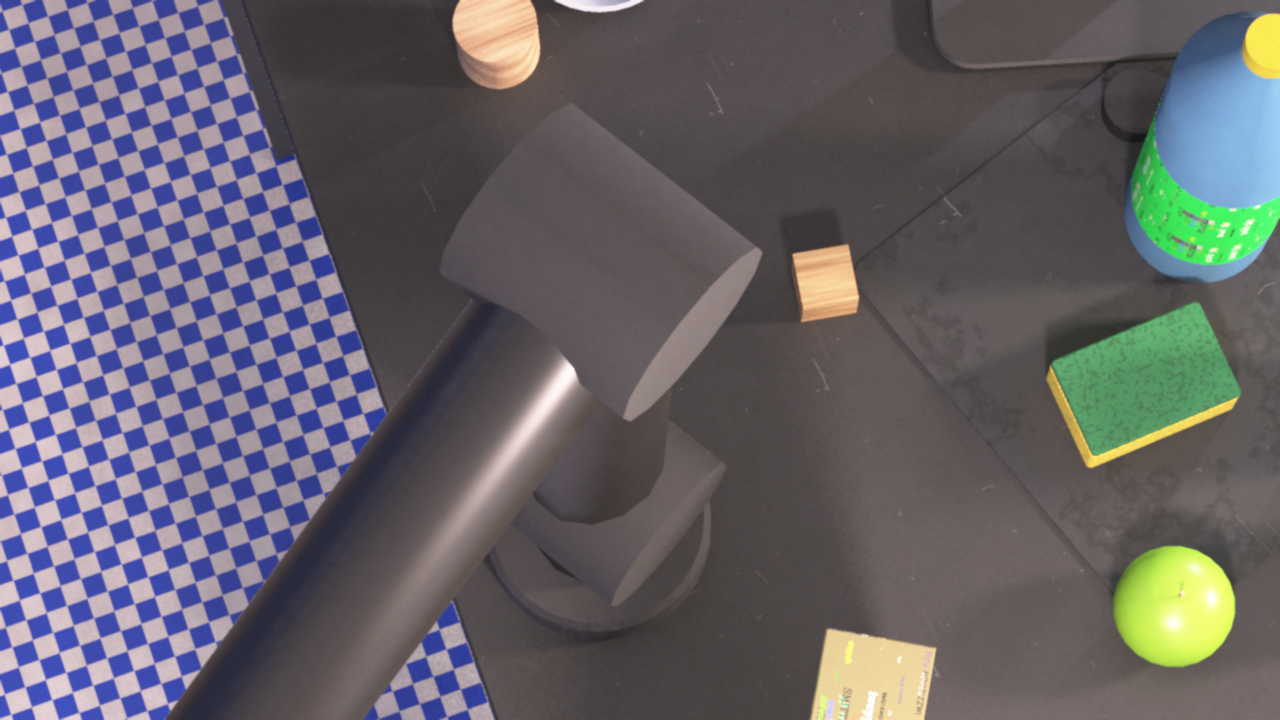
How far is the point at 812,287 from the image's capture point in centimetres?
227.2

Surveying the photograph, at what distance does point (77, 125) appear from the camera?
10.256ft

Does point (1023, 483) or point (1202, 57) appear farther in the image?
point (1023, 483)

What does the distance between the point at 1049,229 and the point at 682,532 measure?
0.32 metres

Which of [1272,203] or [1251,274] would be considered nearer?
[1272,203]

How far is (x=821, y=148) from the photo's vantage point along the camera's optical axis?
2327mm

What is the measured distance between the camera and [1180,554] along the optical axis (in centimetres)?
220.7

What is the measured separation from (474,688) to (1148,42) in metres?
0.92

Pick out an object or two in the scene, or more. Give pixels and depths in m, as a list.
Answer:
- cap [1132, 104]: 2.308 m
- block [824, 283]: 2.272 m

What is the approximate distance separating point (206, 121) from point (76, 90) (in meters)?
0.11

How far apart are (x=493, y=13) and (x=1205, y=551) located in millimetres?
522

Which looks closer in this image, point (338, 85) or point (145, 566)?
point (338, 85)

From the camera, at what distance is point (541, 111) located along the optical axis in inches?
91.91

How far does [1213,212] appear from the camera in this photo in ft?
7.10

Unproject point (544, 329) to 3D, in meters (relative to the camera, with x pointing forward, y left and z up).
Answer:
(1.735, 0.042, 0.014)

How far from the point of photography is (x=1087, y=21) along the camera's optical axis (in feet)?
7.65

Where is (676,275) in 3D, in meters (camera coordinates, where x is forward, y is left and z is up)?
(1.713, -0.016, 0.037)

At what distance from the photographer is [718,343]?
90.48 inches
